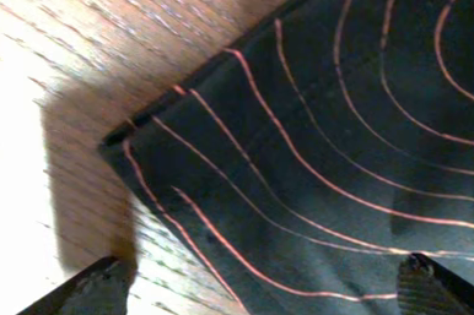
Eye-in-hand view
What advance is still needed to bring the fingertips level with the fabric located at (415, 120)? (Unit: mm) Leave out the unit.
19
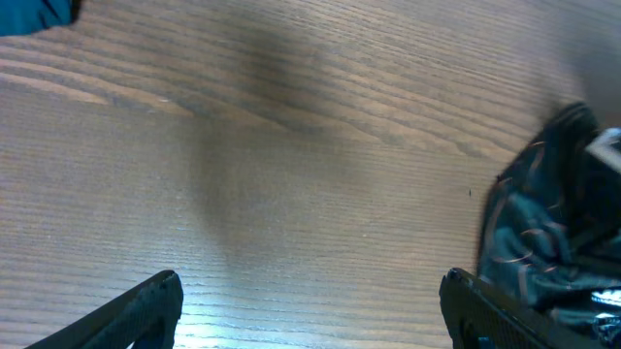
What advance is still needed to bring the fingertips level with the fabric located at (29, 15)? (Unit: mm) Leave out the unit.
172
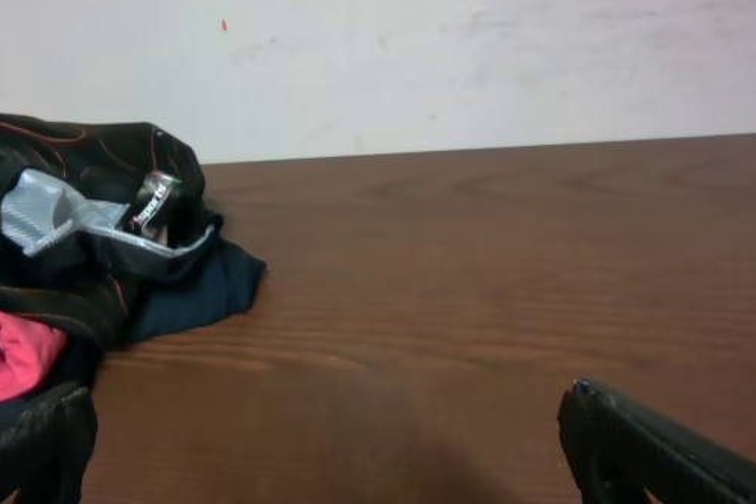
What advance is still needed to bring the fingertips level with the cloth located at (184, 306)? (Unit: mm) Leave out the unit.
234
